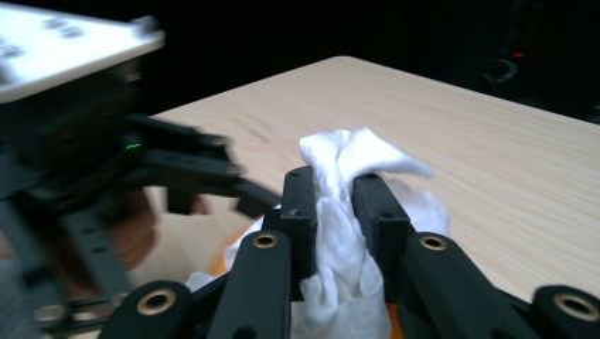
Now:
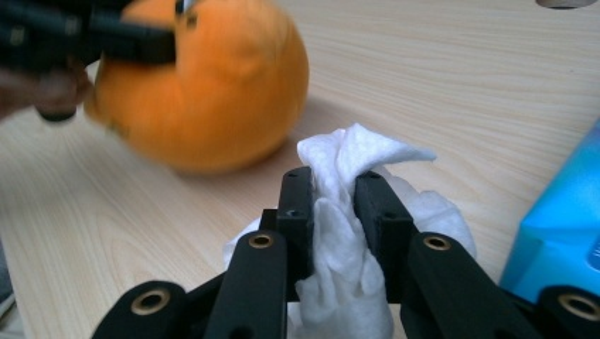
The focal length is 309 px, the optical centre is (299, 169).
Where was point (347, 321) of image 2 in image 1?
moved
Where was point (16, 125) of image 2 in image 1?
hidden
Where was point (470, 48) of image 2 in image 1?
[587, 216]
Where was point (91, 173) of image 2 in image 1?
[157, 263]
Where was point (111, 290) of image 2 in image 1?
out of view
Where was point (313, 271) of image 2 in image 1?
moved
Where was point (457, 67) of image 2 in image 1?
[580, 237]
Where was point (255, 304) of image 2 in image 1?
on the gripper
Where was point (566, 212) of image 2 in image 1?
out of view
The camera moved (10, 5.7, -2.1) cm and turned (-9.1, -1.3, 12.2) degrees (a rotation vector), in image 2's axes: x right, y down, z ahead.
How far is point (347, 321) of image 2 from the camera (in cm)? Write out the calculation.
Match in image 1: it moved, so can't triangulate
Depth ≈ 7.0 cm
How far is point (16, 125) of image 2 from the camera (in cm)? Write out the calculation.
Match in image 1: hidden, so can't triangulate
Depth ≈ 40.9 cm
